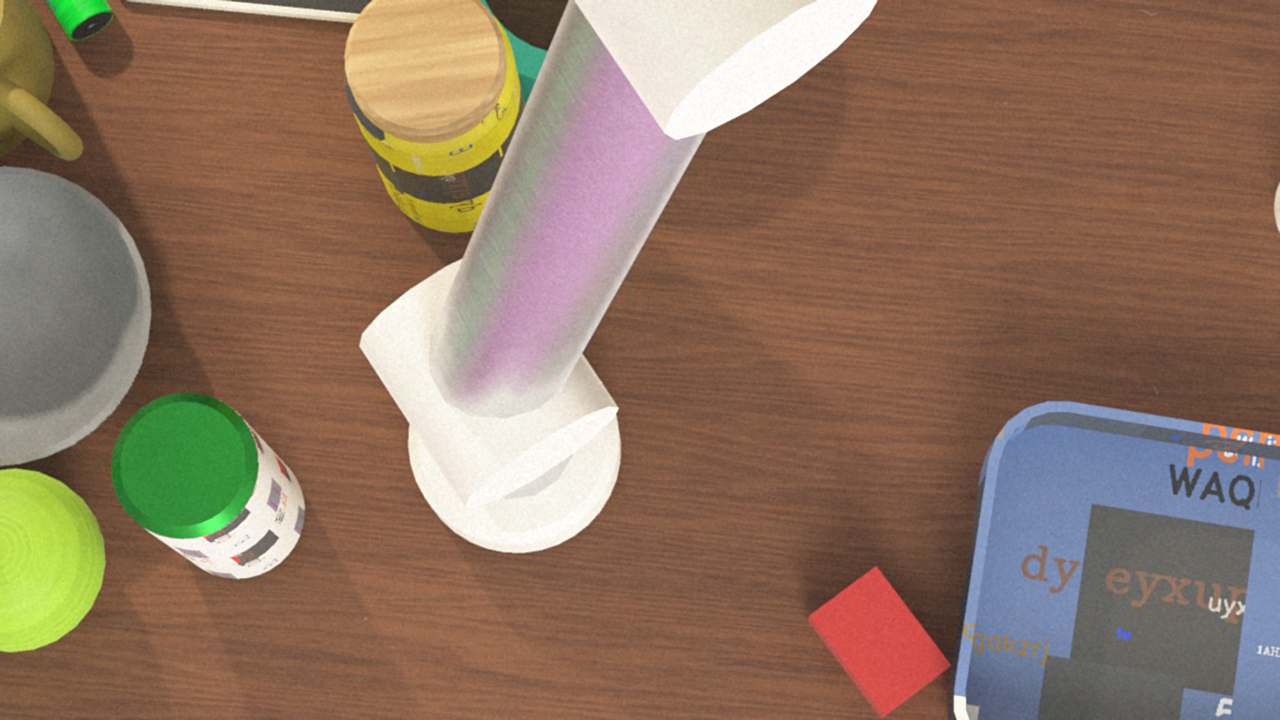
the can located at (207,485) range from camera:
1067 mm
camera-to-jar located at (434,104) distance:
1074 mm
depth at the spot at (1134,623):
1182 mm
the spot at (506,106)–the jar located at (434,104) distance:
32 mm
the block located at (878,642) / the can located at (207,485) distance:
273 mm
